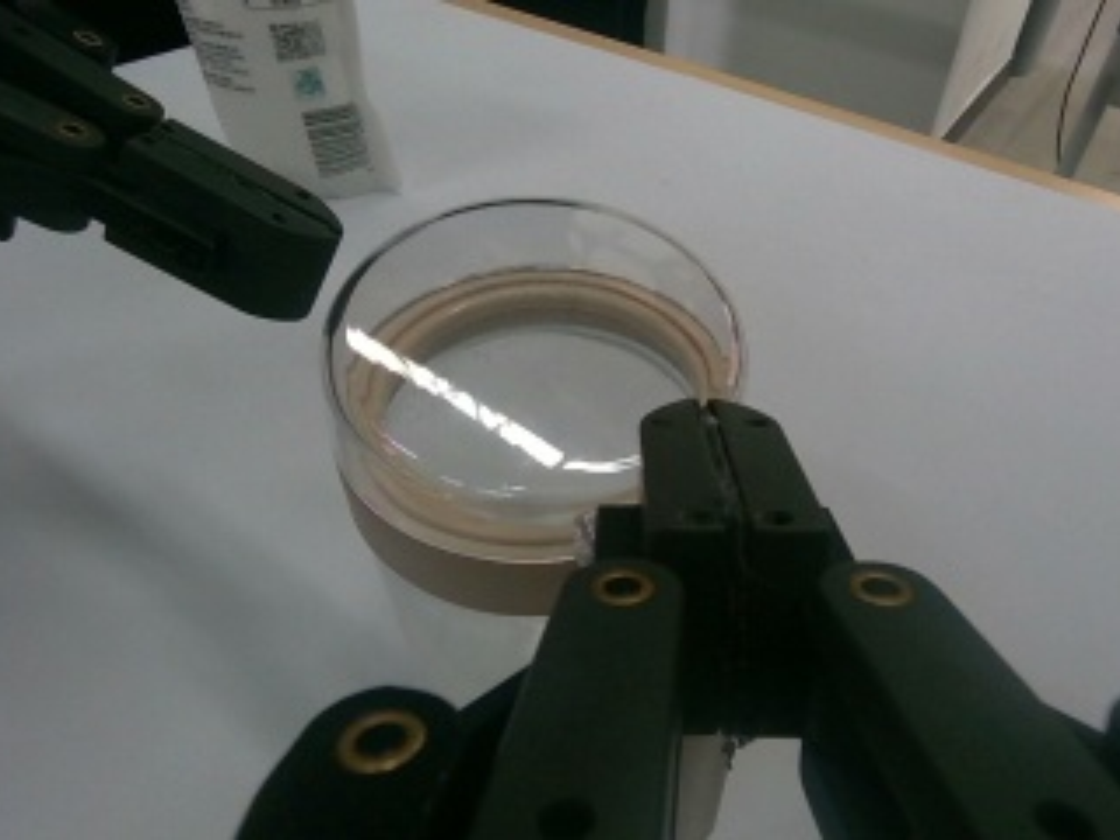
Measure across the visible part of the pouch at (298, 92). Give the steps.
True size: about 7.0 cm
Endpoints: (216, 113), (362, 77)
Size in pixels = sqrt((362 - 216)^2 + (113 - 77)^2) = 150 px
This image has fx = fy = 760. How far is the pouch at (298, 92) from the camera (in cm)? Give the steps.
Distance from the camera = focal length * true size / size in pixels = 760 * 7.0 / 150 = 35.5 cm
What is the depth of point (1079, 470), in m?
0.266
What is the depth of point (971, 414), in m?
0.284
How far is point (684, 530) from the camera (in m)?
0.079
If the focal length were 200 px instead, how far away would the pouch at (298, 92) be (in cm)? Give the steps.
Distance from the camera = focal length * true size / size in pixels = 200 * 7.0 / 150 = 9.3 cm
